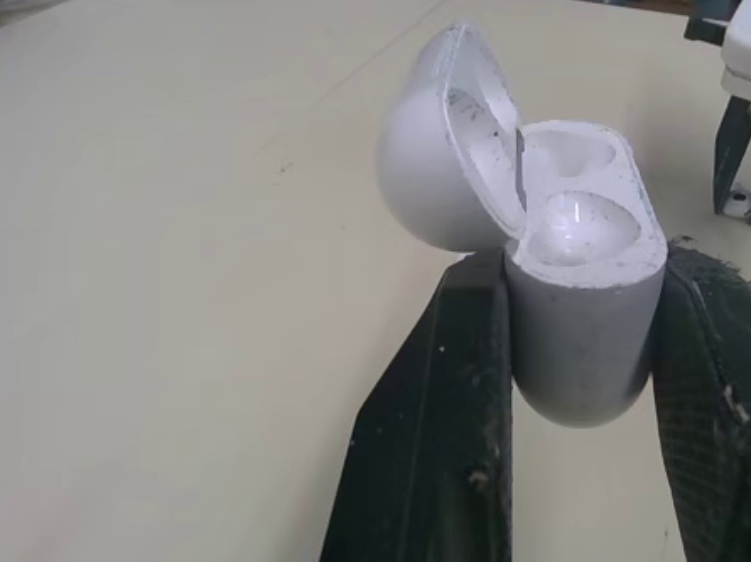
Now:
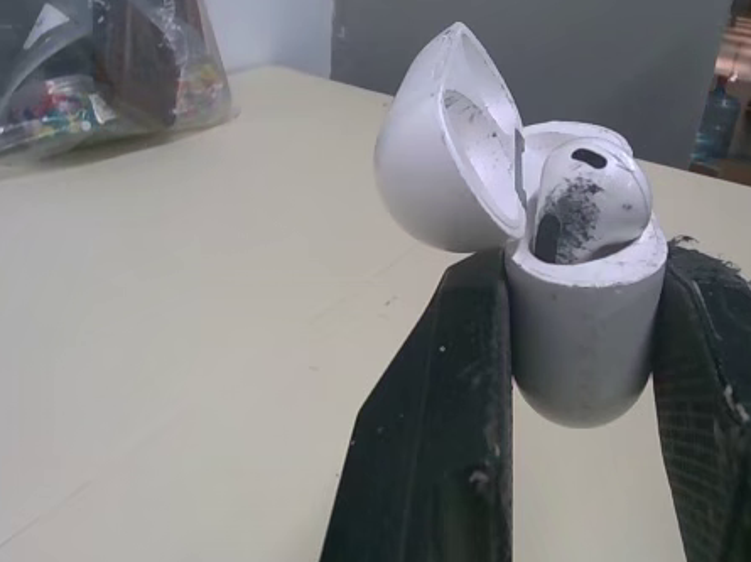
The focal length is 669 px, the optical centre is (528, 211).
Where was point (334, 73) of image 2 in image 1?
out of view
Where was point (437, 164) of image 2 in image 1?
moved
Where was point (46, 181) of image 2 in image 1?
out of view
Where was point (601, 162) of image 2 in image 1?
moved
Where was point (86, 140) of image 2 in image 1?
out of view
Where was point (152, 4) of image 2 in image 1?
out of view
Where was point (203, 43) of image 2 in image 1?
out of view
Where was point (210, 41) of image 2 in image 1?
out of view
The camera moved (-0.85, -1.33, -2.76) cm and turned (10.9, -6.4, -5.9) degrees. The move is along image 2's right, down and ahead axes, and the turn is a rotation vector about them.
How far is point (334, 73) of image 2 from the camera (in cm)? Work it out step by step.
Match in image 1: out of view, so can't triangulate
Depth by eye: about 90.2 cm
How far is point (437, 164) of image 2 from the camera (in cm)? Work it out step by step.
Match in image 1: it moved, so can't triangulate
Depth by eye: about 7.9 cm
